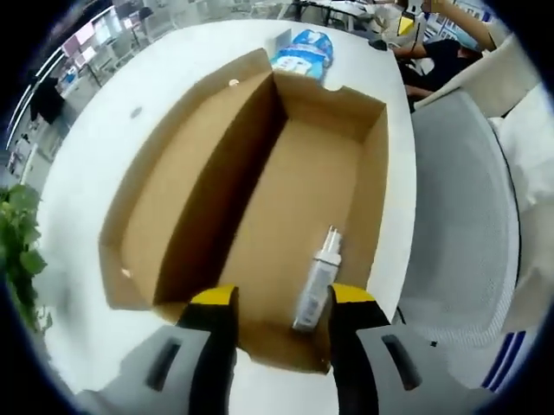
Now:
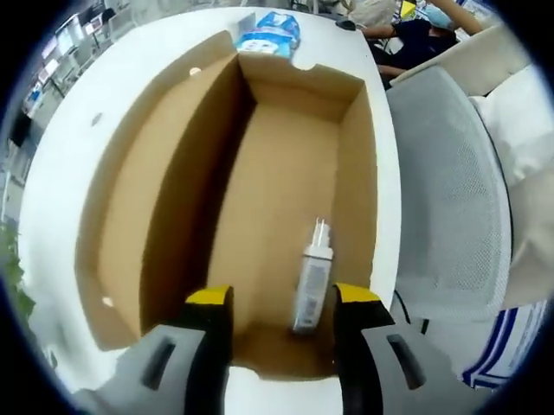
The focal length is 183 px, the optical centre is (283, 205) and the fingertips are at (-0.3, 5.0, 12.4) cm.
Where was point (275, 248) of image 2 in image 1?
[288, 250]
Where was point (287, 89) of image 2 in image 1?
[317, 107]
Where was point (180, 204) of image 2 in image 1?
[209, 201]
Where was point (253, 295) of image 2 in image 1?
[262, 290]
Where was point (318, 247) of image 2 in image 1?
[327, 253]
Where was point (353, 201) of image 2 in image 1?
[364, 214]
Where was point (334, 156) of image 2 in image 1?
[354, 173]
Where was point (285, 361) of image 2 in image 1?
[283, 354]
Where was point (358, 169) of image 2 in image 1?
[371, 186]
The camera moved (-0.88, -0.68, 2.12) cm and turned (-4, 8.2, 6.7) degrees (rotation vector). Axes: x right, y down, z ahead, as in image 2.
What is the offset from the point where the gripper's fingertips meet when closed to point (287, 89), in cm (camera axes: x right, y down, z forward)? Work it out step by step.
Match in image 1: (317, 107)
Lens distortion: too large to triangulate
Depth by eye ≈ 19.8 cm
Right of the camera ≈ 0.6 cm
Down from the camera ≈ -14.7 cm
From the fingertips = (right, down, depth) - fingertips = (0.6, -14.7, 19.8) - (-0.3, 5.0, 12.4) = (0.9, -19.7, 7.4) cm
If I closed now, would that point be between the fingertips? no
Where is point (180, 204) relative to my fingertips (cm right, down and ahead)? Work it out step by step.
Match in image 1: (209, 201)
Lens distortion: too large to triangulate
Depth by eye ≈ 13.5 cm
Right of the camera ≈ -8.5 cm
Down from the camera ≈ -0.1 cm
From the fingertips = (right, down, depth) - fingertips = (-8.5, -0.1, 13.5) - (-0.3, 5.0, 12.4) = (-8.2, -5.1, 1.1) cm
If I closed now, would that point be between the fingertips? no
